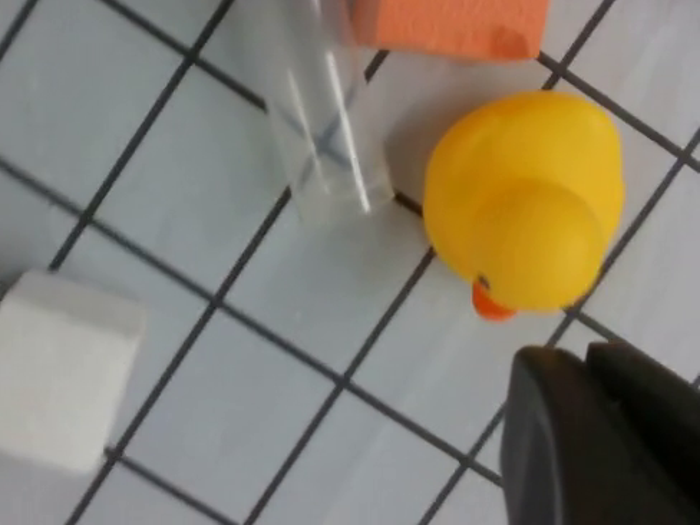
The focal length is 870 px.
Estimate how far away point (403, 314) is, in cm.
22.5
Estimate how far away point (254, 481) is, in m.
0.227
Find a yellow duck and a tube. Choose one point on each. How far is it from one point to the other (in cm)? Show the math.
Yellow duck: pixel (524, 197), depth ≈ 18.1 cm
Tube: pixel (306, 52), depth ≈ 22.1 cm
Gap in the image plane ≈ 5.6 cm
Depth gap = 22.1 - 18.1 = 4.0 cm
Straight-line distance = sqrt(gap in the image plane^2 + depth gap^2) = sqrt(5.6^2 + 4.0^2) = 6.9 cm
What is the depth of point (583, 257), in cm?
17.4
